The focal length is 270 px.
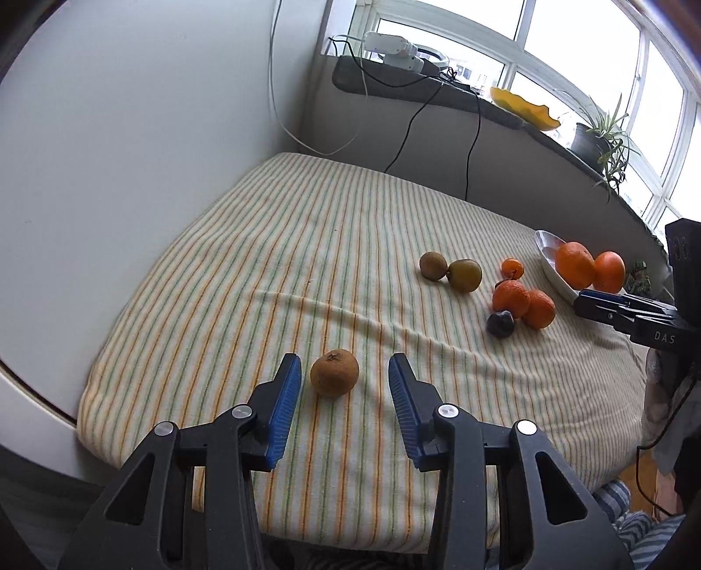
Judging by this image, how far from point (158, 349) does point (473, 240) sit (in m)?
0.351

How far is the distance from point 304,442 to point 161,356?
10.2 cm

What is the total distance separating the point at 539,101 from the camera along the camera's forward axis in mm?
852

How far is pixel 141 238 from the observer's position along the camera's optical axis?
0.534ft

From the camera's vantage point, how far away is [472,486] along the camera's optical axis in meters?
0.045

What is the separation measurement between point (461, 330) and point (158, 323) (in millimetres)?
226

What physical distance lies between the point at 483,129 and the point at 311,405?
0.603 m

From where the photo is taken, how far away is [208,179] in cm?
23.8

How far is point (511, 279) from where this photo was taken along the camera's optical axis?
10.85 inches

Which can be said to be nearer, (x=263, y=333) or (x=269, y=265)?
(x=263, y=333)

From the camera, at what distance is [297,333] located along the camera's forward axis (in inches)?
6.75

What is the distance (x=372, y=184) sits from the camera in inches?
14.38

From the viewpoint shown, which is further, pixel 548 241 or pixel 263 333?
pixel 548 241

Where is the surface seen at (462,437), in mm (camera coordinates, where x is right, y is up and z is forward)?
(33, -41, 62)

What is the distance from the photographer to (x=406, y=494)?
112mm

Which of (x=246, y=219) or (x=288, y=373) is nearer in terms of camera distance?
(x=288, y=373)

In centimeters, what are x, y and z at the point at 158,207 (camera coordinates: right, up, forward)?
(-15.3, 6.8, 17.4)

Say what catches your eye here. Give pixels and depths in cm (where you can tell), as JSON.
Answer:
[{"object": "yellow dish", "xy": [524, 108], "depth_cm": 40.2}, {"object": "white wall", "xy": [132, 132]}, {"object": "potted plant", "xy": [600, 136]}, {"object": "small brown fruit", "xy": [334, 373], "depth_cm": 13.5}, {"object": "windowsill ledge", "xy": [438, 88], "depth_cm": 40.3}, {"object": "striped cloth", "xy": [263, 263], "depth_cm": 21.2}]
